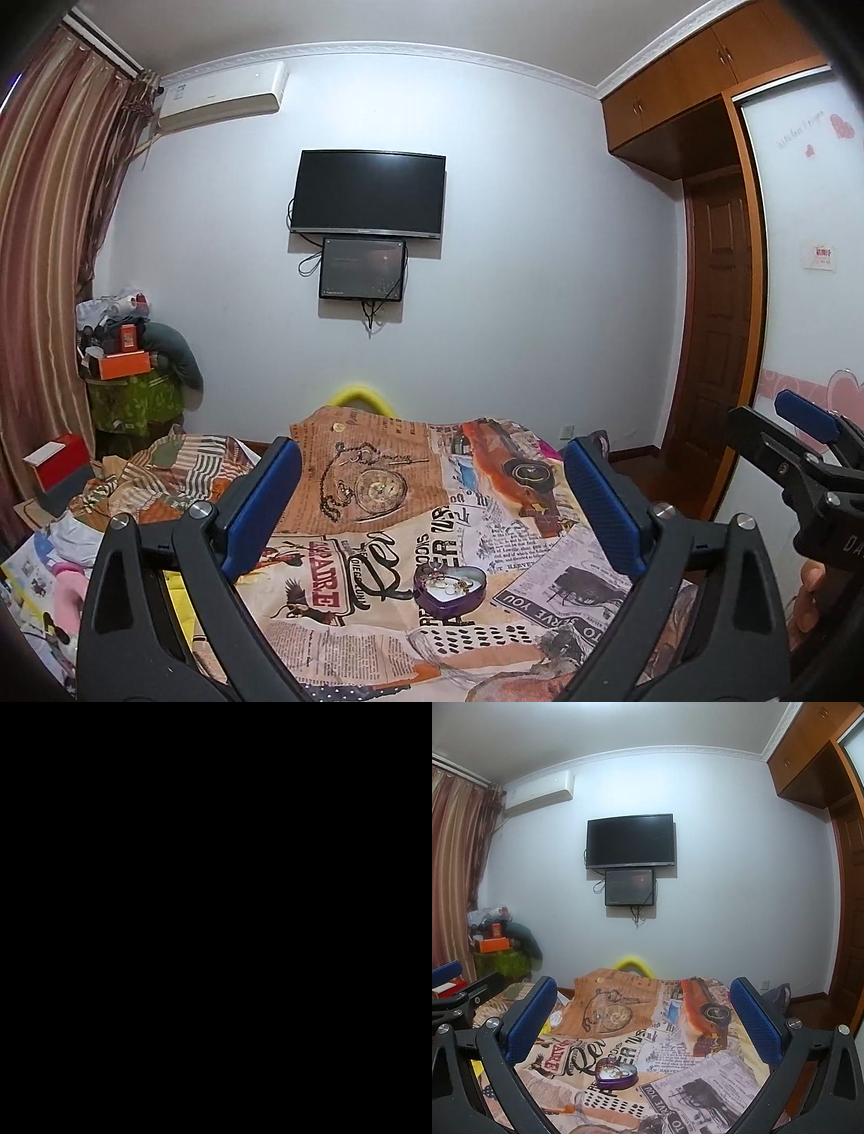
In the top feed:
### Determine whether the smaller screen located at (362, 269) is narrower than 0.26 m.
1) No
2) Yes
1

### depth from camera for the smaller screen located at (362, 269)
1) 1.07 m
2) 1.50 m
2

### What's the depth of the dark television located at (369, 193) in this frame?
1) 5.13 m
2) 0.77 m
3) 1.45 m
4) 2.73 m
3

